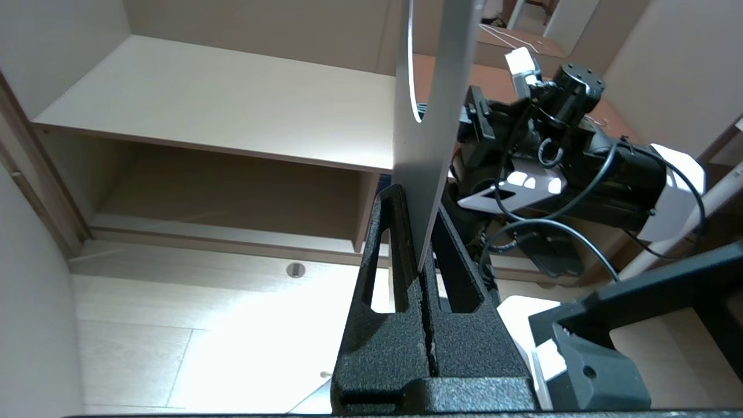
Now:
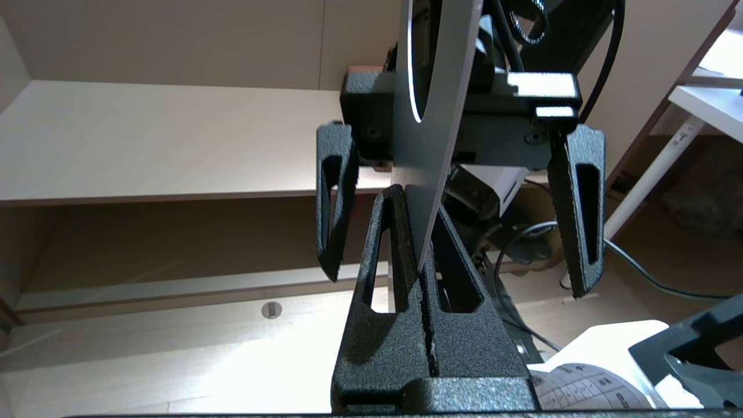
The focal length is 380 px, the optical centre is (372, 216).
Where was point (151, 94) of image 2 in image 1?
[224, 58]
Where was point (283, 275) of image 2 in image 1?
[312, 241]
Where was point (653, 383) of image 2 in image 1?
[536, 345]
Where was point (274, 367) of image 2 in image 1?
[287, 320]
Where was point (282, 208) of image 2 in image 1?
[325, 181]
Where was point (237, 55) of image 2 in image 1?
[304, 31]
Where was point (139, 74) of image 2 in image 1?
[218, 38]
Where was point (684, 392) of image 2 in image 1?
[556, 354]
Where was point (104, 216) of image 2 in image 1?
[171, 161]
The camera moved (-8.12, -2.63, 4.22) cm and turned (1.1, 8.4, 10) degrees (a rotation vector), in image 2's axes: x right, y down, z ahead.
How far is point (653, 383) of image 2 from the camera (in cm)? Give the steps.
In image 1: (536, 345)
Lens distortion: small
With the camera's turn undone = (536, 345) rotated by (-1.1, -8.4, -10) degrees = (494, 322)
Shift in x = 494 - 653 = -159 px
Pixels from centre = 494 - 372 = 122 px
Depth = (focal length · move right - pixels from centre · move ahead) / shift = (380 · (-8.12) - 122 · 4.22) / (-159) = (-3085.6 - 514.84) / (-159) = -3600.44 / (-159) = 22.6 cm
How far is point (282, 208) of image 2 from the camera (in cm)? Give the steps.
In image 1: (325, 181)
Lens distortion: small
With the camera's turn undone = (325, 181) rotated by (-1.1, -8.4, -10) degrees = (262, 201)
Shift in x = 262 - 282 = -20 px
Pixels from centre = 262 - 372 = -110 px
Depth = (focal length · move right - pixels from centre · move ahead) / shift = (380 · (-8.12) - (-110) · 4.22) / (-20) = (-3085.6 - (-464.2)) / (-20) = -2621.4 / (-20) = 131.1 cm
